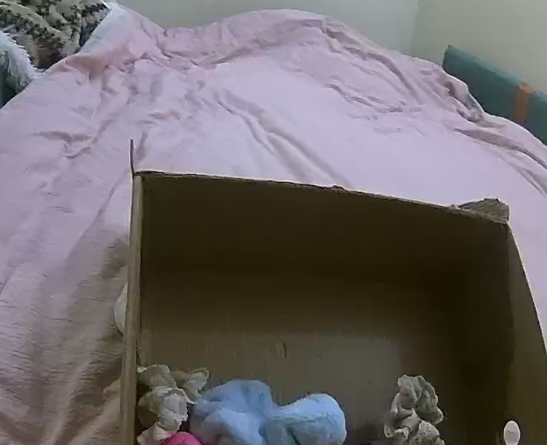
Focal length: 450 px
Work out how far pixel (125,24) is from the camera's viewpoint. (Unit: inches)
38.3
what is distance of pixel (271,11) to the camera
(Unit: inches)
57.9
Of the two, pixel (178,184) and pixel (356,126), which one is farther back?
pixel (356,126)
